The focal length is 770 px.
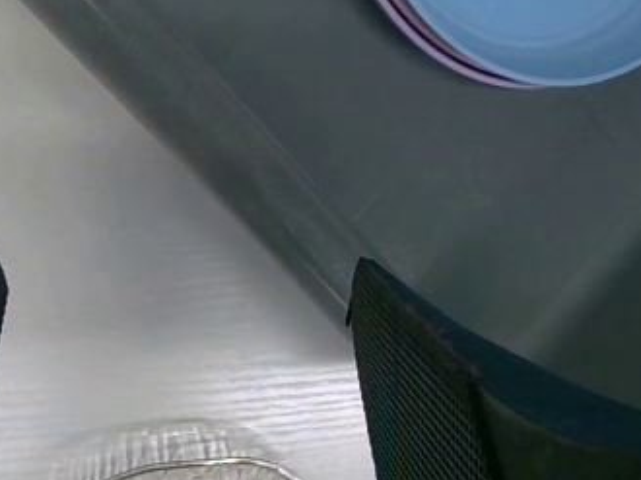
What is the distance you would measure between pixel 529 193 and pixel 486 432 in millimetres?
323

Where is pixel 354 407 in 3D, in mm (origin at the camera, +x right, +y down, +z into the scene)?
(15, 78, 373)

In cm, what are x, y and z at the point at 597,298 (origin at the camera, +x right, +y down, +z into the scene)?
(13.6, 2.8, 40.7)

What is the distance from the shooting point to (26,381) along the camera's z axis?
0.989 feet

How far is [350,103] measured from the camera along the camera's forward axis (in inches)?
13.40

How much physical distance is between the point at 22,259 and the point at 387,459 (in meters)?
0.21

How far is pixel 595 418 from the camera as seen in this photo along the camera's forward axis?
3.15 inches

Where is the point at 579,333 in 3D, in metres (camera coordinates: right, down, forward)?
(0.125, 0.045, 0.400)

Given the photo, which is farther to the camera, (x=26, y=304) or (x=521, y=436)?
(x=26, y=304)

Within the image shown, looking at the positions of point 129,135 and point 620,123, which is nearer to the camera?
point 129,135

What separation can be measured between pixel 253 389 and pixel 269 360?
1.5 cm

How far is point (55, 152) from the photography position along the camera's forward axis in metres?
0.29

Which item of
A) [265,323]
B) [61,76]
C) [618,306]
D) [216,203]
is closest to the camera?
[216,203]

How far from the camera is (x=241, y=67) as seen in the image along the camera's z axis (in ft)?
1.03

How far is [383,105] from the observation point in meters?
0.35

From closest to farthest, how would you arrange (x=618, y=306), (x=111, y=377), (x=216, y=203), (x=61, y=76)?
(x=216, y=203) → (x=61, y=76) → (x=111, y=377) → (x=618, y=306)

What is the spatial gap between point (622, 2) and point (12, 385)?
311 millimetres

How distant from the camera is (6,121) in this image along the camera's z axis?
0.917ft

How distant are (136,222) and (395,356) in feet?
0.71

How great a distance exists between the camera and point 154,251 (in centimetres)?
31.5

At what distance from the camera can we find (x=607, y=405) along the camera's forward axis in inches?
3.37

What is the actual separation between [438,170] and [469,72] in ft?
0.16

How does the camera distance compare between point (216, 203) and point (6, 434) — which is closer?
point (216, 203)
